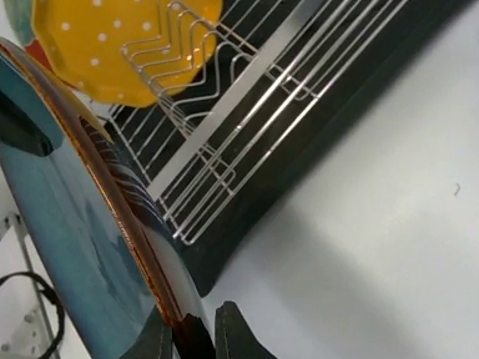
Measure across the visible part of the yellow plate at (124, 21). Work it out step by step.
Physical span ≈ 19.1 cm
Opposite edges: (33, 21), (216, 21)
Span in the image = 216 - 33 = 183 px
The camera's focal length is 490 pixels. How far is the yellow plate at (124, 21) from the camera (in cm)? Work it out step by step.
Depth = focal length * physical span / span in the image = 490 * 19.1 / 183 = 51.1 cm
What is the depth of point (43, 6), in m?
0.495
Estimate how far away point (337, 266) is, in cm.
39.9
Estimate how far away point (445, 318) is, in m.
0.330
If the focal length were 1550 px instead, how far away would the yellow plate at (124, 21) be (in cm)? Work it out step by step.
Depth = focal length * physical span / span in the image = 1550 * 19.1 / 183 = 161.8 cm
